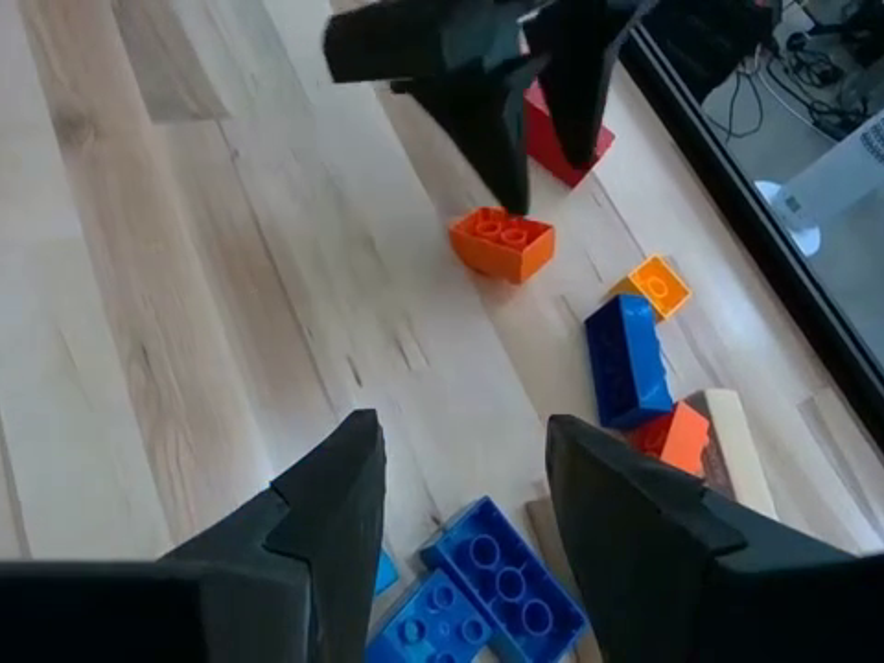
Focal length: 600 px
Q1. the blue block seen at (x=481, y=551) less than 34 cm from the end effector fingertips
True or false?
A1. true

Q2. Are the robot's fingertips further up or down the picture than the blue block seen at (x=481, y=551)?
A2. up

